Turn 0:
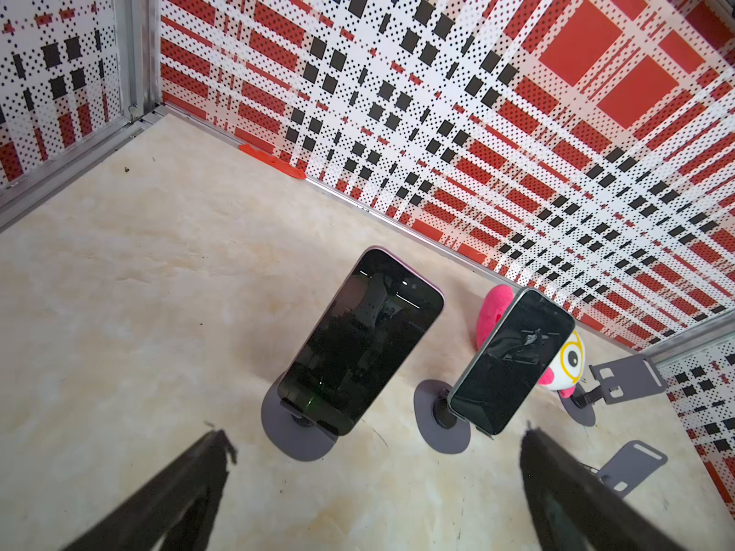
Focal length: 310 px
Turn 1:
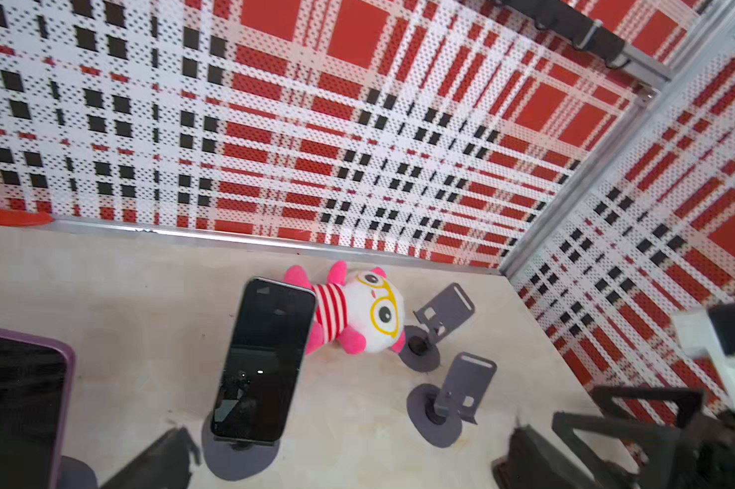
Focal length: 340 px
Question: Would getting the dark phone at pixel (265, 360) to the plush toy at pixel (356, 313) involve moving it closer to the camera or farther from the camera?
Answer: Farther

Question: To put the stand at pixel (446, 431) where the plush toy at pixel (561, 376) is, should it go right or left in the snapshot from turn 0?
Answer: Right

